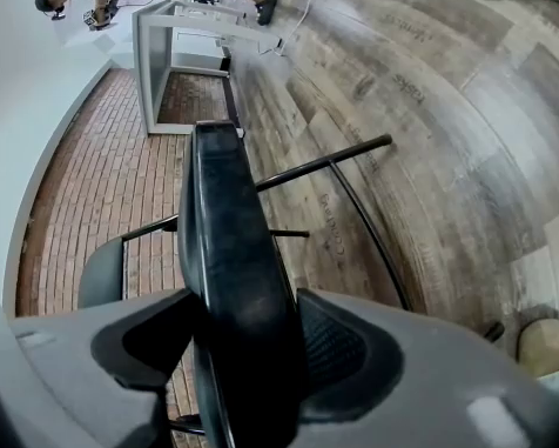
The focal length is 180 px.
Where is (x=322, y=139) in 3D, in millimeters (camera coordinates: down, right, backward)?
(-289, 158, -581)

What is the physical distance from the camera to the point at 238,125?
1329 mm

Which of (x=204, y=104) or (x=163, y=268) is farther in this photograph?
(x=204, y=104)

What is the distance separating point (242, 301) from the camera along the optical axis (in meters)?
0.099

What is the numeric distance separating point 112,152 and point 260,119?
102.3 cm

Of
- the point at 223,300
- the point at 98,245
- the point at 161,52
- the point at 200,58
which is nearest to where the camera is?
the point at 223,300

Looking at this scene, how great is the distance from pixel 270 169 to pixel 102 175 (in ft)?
3.392

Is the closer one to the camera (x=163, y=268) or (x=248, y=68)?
(x=163, y=268)

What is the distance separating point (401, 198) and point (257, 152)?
2.923 ft

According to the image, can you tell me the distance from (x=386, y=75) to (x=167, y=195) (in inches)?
43.17

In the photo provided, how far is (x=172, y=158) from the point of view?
971mm

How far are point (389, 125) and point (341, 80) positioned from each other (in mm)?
237

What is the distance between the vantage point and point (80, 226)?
58.3cm

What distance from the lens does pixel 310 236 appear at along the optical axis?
0.696 m

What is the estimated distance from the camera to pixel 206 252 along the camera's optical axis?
10.1 centimetres

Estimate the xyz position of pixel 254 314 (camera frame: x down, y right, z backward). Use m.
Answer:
(0.053, -0.013, -0.098)

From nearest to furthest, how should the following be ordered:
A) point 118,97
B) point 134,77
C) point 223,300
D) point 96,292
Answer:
point 223,300
point 96,292
point 118,97
point 134,77

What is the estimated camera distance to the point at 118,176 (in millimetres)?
763

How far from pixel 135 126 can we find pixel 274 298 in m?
1.526

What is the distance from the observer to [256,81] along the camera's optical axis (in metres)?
0.984

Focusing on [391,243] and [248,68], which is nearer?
[391,243]

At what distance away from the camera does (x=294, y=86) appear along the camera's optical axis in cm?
66.3

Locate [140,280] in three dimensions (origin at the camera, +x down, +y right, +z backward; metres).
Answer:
(0.292, -0.645, -0.676)
